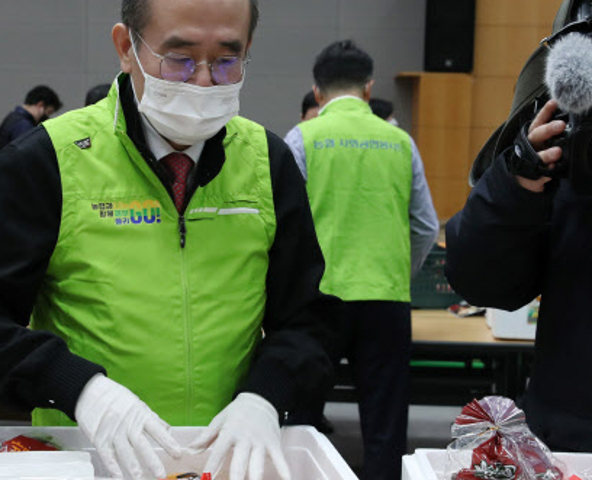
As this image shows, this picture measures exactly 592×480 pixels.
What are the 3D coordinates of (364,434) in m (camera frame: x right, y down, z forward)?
(0.24, 0.68, 3.49)

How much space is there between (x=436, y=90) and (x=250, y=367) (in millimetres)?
6702

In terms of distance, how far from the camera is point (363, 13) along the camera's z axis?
8131 millimetres

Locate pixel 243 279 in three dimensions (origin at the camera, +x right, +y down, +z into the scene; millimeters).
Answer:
(-68, 50, 1284)

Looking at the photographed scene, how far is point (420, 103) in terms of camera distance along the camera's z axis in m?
7.84

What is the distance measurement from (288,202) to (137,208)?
0.70ft

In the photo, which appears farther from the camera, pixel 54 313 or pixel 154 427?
pixel 54 313

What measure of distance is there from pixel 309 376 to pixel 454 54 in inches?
270

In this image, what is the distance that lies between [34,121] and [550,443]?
6.16 m

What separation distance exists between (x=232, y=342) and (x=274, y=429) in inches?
6.9

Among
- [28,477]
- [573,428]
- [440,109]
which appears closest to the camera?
[28,477]

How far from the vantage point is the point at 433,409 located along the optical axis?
5.35 meters

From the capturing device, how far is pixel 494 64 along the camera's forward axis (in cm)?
794

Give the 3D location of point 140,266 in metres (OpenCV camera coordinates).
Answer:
(-0.19, 0.03, 1.23)

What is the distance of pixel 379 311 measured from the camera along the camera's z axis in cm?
339

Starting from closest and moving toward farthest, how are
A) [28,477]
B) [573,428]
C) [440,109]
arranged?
[28,477], [573,428], [440,109]

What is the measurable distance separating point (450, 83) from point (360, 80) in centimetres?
434

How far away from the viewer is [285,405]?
121 centimetres

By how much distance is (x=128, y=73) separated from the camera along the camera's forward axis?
132 cm

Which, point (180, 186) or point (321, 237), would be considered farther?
point (321, 237)

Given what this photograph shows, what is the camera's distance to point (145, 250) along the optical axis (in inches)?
48.6

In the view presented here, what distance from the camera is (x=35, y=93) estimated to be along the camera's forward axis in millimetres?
6961

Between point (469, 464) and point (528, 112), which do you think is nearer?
point (469, 464)
